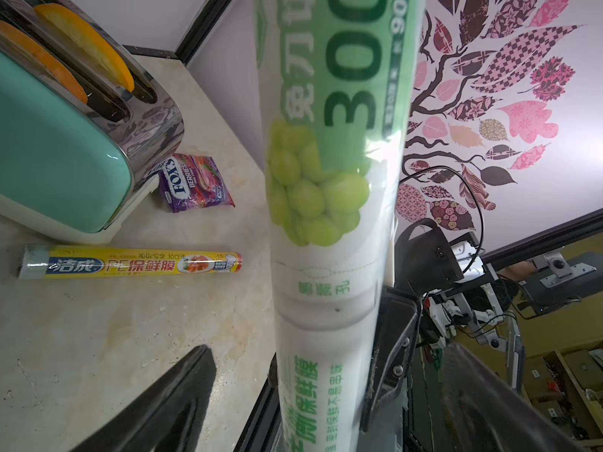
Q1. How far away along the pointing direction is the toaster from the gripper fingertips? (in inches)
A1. Approx. 8.2 inches.

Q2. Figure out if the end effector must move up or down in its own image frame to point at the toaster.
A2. Up.

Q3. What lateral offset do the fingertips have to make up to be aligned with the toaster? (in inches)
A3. Left by 11.3 inches.

